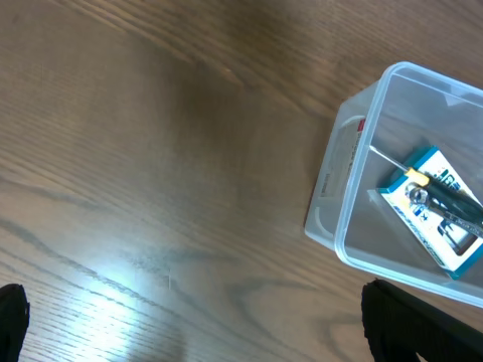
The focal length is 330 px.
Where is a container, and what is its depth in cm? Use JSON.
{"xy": [419, 110], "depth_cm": 37.2}
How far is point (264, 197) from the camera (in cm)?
36.8
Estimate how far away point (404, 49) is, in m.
0.394
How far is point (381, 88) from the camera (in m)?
0.283
